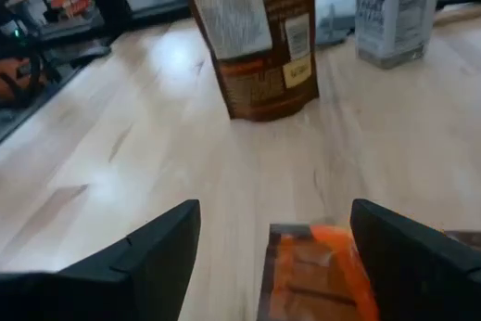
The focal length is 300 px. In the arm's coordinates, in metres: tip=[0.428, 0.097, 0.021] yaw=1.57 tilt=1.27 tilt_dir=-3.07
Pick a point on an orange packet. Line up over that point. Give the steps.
Orange packet: at (326, 276)
Spot straight below the gripper: (291, 265)
Error right in the picture ≈ 0.013 m
Error up in the picture ≈ -0.016 m
Picture right, in the arm's axes = (cos(yaw), sin(yaw)) = (cos(1.57), sin(1.57)) = (0.001, 1.000)
Picture up, in the arm's axes = (-sin(yaw), cos(yaw)) = (-1.000, 0.001)
Move = error right × picture right + error up × picture up = 0.013 × (0.001, 1.000) + (-0.016) × (-1.000, 0.001) = (0.016, 0.013) m
New position = tip + move = (0.428, 0.097) + (0.016, 0.013) = (0.444, 0.110) m
Length of the move = √(0.016² + 0.013²) = 0.021 m
Already lined up (within 0.02 m)? 0.021 ≥ 0.02, so no
